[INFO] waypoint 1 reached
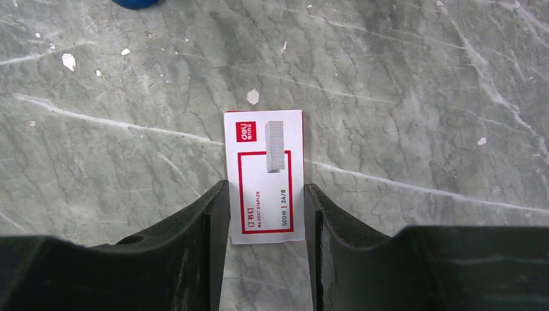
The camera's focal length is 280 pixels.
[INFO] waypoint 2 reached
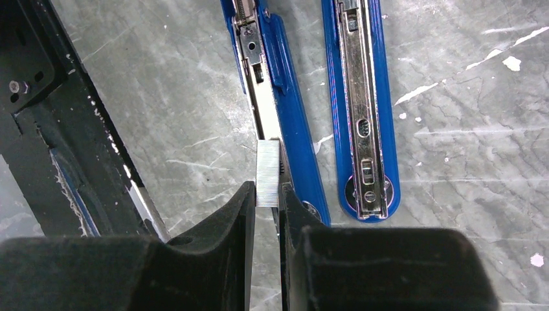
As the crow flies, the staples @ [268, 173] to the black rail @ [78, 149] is 19.2 centimetres.
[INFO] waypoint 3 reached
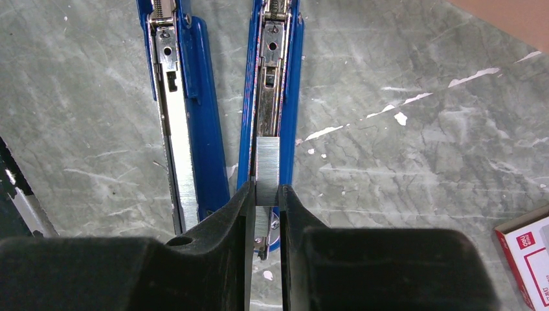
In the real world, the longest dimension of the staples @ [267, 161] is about 3.8 centimetres.
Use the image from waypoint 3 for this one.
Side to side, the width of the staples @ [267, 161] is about 1.3 centimetres.
